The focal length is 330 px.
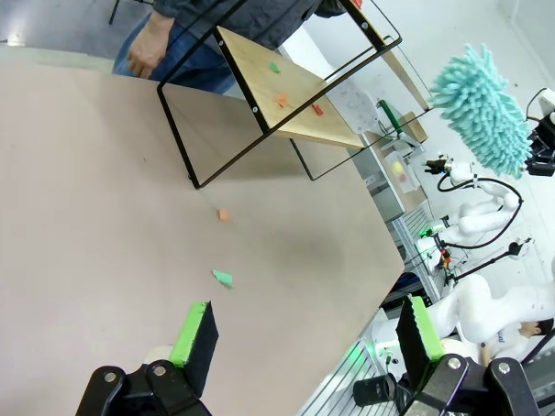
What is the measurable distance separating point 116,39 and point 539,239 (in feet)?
13.646

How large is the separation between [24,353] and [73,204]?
0.579 feet

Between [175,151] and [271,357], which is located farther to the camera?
[175,151]

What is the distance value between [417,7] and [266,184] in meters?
3.306

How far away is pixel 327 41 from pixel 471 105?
314.5 centimetres

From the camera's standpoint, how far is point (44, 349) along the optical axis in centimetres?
23.6

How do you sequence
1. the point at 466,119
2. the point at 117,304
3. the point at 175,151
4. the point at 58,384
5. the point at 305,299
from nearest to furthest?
the point at 58,384
the point at 117,304
the point at 466,119
the point at 175,151
the point at 305,299

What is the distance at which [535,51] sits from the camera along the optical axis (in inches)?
102.05

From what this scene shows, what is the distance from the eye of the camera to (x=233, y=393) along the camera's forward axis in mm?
376

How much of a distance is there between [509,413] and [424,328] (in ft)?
0.167

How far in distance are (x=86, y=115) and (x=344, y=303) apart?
60.0cm

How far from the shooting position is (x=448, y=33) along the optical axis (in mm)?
3122

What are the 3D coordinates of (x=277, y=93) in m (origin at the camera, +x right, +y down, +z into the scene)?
(0.000, -0.178, 0.499)

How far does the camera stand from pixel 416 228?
2.218 meters

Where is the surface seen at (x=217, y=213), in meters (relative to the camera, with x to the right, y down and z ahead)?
(-0.094, 0.009, 0.519)

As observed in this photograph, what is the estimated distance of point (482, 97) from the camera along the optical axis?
1.137 feet

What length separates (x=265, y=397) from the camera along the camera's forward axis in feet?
1.342

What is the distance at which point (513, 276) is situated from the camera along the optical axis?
3.000 meters

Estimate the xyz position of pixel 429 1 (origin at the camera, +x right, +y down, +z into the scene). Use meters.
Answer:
(1.586, -2.161, 2.739)

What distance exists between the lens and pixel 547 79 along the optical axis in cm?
256.4

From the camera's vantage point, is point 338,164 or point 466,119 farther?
point 338,164

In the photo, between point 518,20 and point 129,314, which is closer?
point 129,314

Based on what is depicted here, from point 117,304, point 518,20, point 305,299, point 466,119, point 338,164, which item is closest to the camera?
point 117,304
